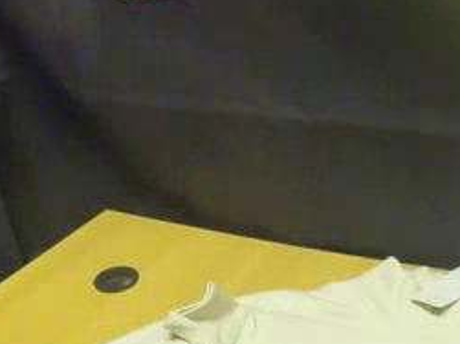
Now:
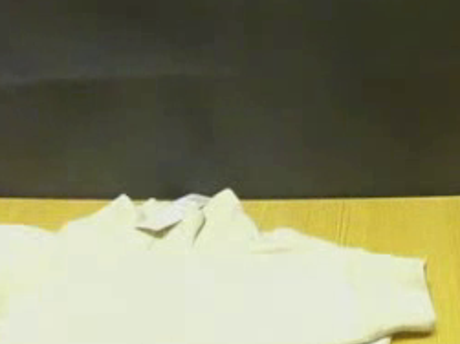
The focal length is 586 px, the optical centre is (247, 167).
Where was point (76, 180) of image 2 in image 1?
[336, 231]
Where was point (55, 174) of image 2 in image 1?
[317, 222]
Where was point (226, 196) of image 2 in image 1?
out of view
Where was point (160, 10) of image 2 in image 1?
out of view
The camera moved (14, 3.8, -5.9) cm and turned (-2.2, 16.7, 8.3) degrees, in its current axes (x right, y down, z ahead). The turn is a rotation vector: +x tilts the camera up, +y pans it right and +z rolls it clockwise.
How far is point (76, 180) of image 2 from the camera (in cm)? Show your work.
Match in image 1: (336, 231)
Lens distortion: too large to triangulate
Depth ≈ 73.2 cm
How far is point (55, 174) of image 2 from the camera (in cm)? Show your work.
Match in image 1: (317, 222)
Lens distortion: too large to triangulate
Depth ≈ 73.5 cm
